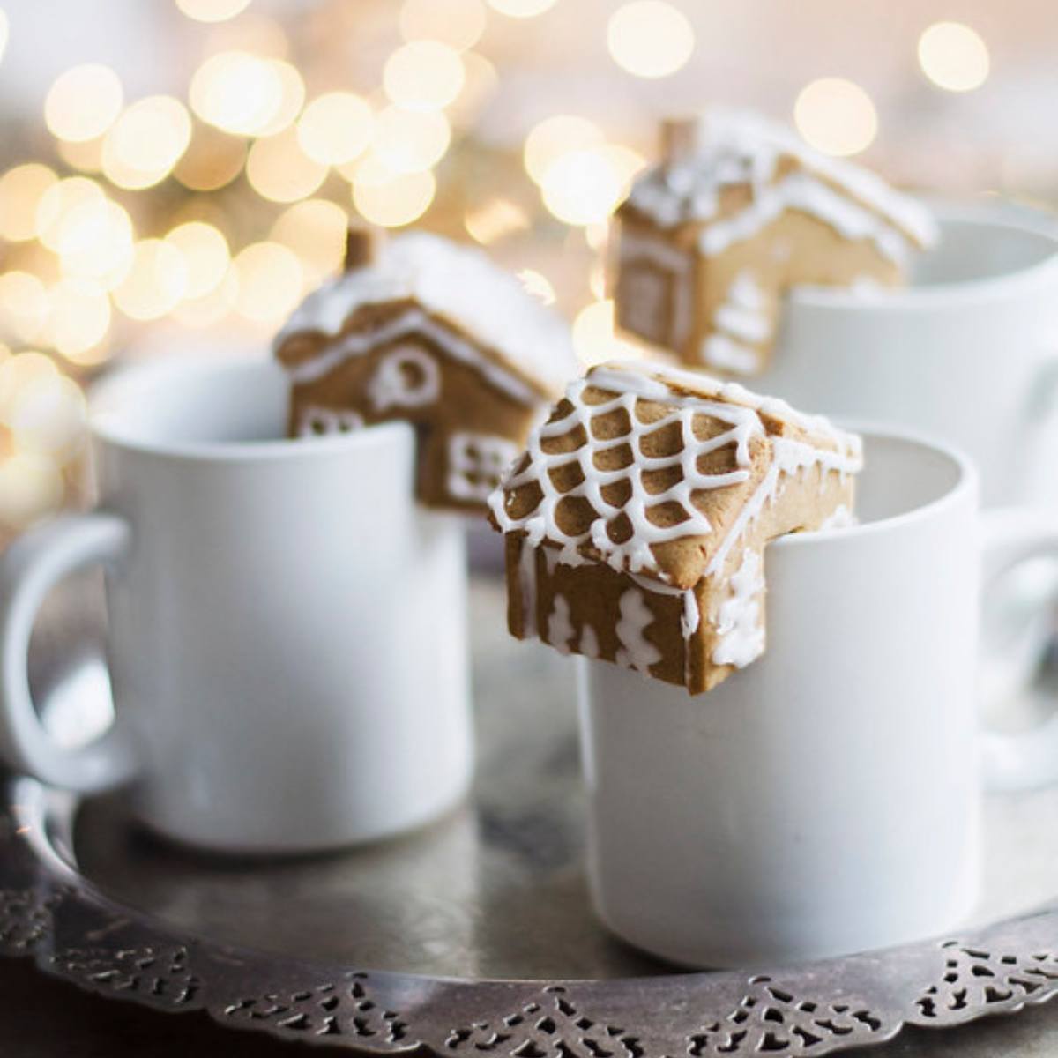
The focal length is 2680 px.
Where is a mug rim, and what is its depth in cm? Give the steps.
Position in the image: (229, 446)
Endpoints: (86, 396), (411, 434)
Apparent size = √((411 − 86)² + (434 − 396)²) = 327 px
Actual size ≈ 7.3 cm
Depth = focal length × actual size / apparent size = 2680 × 7.3 / 327 = 59.8 cm
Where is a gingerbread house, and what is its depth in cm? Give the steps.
Position in the image: (661, 517)
Endpoints: (509, 609), (826, 422)
Apparent size = √((826 − 509)² + (609 − 422)²) = 368 px
Actual size ≈ 7.0 cm
Depth = focal length × actual size / apparent size = 2680 × 7.0 / 368 = 51.0 cm
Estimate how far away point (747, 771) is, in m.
0.535
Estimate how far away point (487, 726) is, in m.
0.683
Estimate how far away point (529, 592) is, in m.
0.521
